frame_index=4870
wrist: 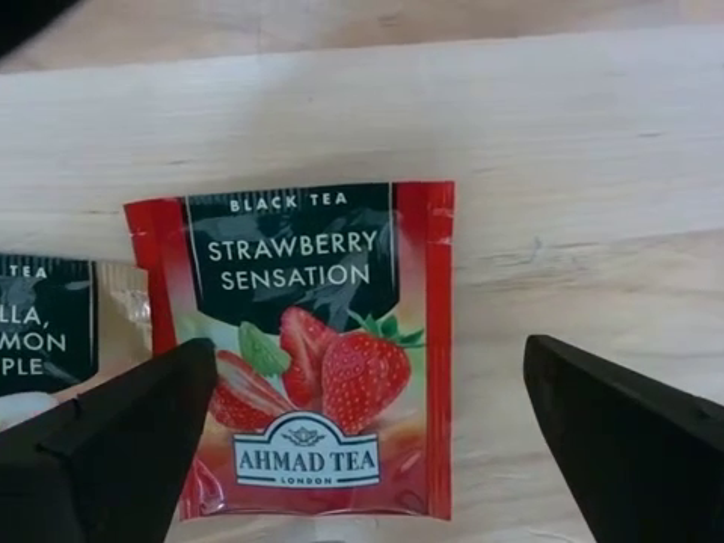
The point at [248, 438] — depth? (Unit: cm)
10.7
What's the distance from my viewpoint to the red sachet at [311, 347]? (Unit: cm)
10.4
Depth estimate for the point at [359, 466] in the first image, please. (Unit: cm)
11.1
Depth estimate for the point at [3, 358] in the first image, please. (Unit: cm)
9.5
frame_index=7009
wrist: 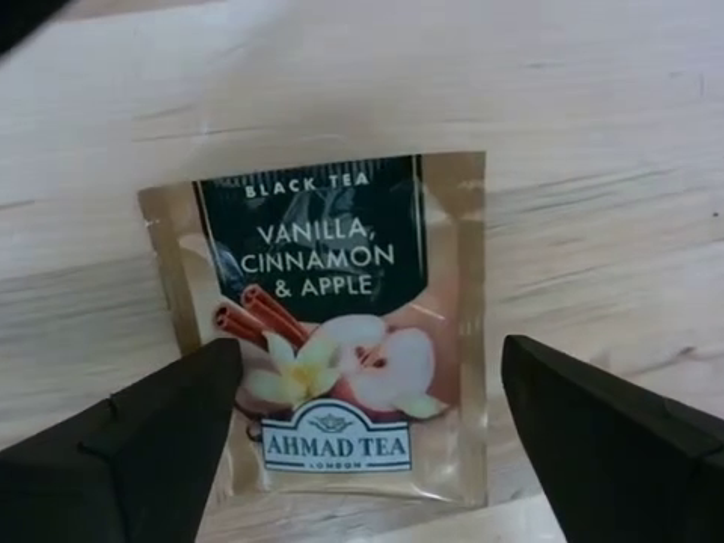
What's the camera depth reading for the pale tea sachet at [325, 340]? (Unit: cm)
9.8
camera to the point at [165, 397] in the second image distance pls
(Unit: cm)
7.4
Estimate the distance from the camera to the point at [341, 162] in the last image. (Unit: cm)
8.9
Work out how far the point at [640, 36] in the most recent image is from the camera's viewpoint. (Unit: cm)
9.7
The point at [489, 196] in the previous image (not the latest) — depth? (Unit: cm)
10.7
